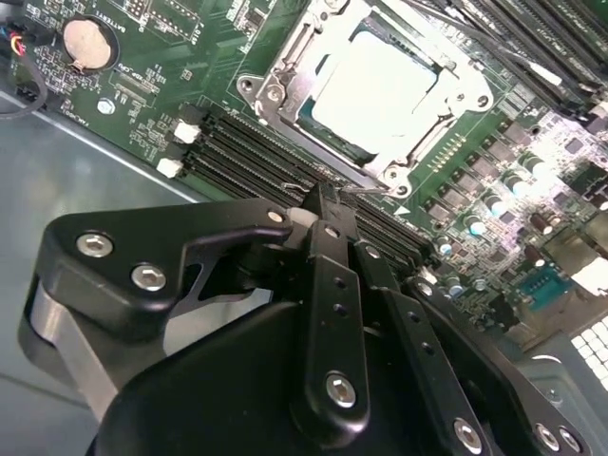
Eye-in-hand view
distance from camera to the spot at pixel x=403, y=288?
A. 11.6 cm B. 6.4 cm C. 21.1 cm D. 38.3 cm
A. 11.6 cm
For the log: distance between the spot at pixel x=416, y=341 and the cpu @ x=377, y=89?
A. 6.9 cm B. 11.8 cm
B. 11.8 cm
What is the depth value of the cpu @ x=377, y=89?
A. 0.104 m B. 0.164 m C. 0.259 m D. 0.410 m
B. 0.164 m
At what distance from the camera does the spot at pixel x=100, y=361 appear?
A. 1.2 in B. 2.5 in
B. 2.5 in
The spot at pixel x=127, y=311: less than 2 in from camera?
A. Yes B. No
B. No
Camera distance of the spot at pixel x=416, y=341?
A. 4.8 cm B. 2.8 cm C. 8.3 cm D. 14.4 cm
C. 8.3 cm
